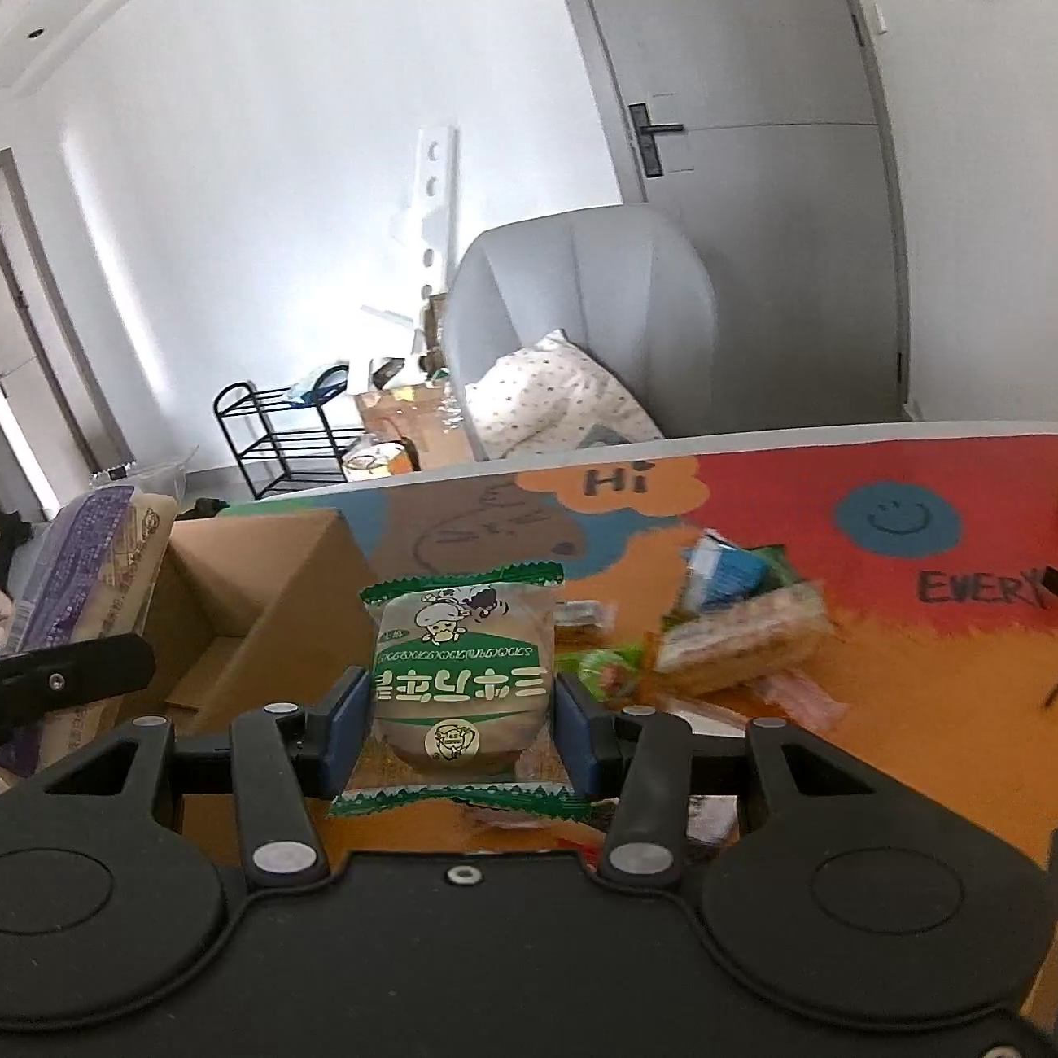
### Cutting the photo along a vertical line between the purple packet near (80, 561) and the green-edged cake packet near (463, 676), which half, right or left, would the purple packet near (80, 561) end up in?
Left.

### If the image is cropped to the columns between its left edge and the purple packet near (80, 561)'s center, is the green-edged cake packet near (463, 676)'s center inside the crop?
No.

